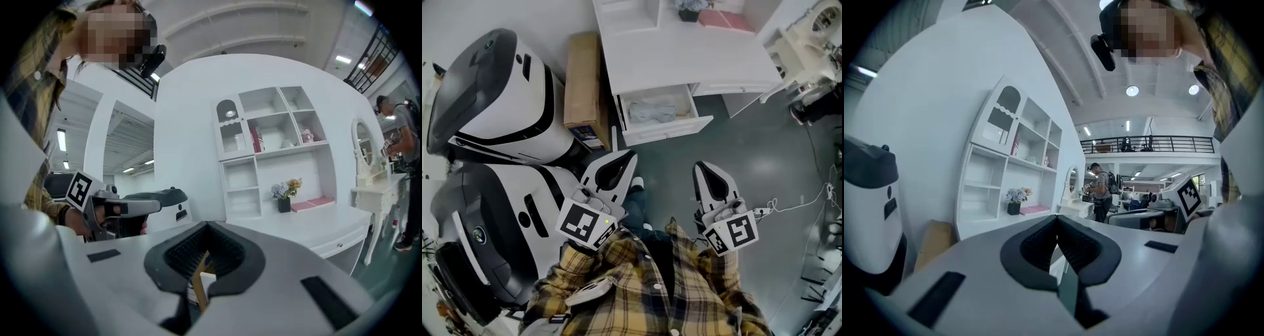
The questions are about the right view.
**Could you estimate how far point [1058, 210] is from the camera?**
1.7 meters.

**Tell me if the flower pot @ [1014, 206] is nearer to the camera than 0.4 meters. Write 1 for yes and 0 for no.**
0

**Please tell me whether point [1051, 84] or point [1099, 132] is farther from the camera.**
Point [1099, 132].

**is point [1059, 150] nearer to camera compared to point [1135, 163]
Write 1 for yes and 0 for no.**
1

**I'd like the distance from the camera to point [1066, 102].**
5.5 meters.

